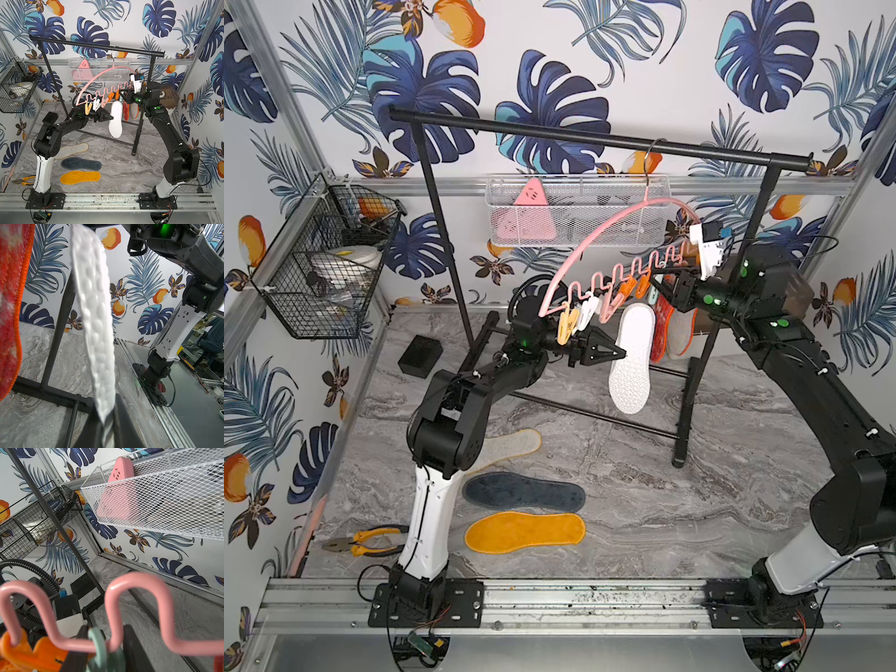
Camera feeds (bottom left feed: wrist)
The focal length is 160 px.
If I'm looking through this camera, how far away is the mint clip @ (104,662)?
6.9 cm

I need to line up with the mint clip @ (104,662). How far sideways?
left by 0.2 cm

